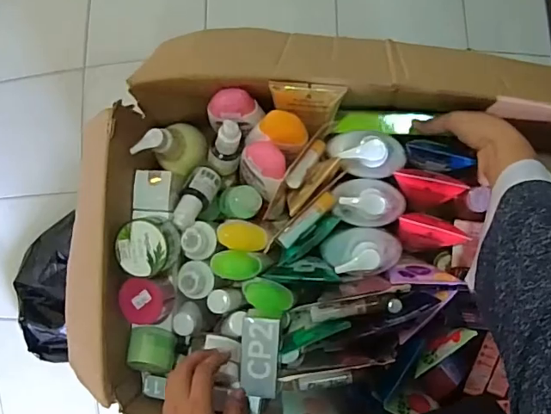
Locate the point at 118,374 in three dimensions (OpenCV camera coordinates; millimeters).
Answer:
(-171, 177, 531)

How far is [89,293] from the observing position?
53.6cm

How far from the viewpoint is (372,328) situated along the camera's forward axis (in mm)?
512

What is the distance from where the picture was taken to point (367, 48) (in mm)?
591

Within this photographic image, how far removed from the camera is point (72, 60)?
119.1 centimetres

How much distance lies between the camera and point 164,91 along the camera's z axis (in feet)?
1.758

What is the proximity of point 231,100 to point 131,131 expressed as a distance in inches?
4.43

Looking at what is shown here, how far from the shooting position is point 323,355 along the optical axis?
21.22 inches

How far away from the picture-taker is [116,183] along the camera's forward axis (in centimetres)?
52.5

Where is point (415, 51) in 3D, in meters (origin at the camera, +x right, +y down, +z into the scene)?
(0.161, -0.185, 0.589)

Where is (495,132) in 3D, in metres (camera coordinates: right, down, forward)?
(0.204, -0.073, 0.462)

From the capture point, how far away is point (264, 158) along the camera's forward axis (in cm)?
53.5

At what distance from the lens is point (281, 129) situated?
20.94 inches
